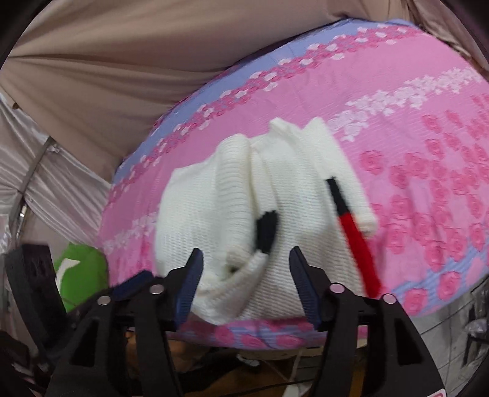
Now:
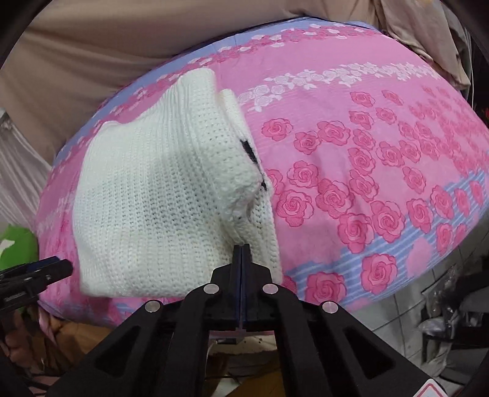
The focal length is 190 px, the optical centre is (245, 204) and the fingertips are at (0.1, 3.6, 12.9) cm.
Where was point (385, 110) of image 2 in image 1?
[451, 135]
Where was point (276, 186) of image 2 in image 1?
[381, 220]
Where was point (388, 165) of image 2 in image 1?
[457, 194]
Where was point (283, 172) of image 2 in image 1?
[385, 206]
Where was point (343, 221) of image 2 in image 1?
[428, 247]
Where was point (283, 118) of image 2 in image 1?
[375, 151]
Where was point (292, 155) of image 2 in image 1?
[390, 190]
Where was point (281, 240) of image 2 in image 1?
[387, 265]
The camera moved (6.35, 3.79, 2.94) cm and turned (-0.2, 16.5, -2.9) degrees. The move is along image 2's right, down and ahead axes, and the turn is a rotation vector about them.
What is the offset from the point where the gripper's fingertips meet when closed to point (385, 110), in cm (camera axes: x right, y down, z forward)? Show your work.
In image 1: (451, 135)
Lens distortion: too large to triangulate
Depth ≈ 17.2 cm
Right of the camera ≈ 18.2 cm
Down from the camera ≈ -12.2 cm
Offset = (right, down, depth) − fingertips = (18.2, -12.2, 17.2) − (0.1, 3.6, 12.9) = (18.1, -15.8, 4.3) cm
Between the fingers? no
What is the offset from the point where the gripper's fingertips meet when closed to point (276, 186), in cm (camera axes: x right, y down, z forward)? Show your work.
In image 1: (381, 220)
Lens distortion: too large to triangulate
Depth ≈ 16.8 cm
Right of the camera = (x − centre x) × depth ÷ focal length = (276 − 245) × 16.8 ÷ 190 = 2.7 cm
Down from the camera = (y − centre y) × depth ÷ focal length = (186 − 204) × 16.8 ÷ 190 = -1.6 cm
Offset = (right, down, depth) − fingertips = (2.7, -1.6, 16.8) − (0.1, 3.6, 12.9) = (2.6, -5.2, 3.9) cm
Between the fingers? no
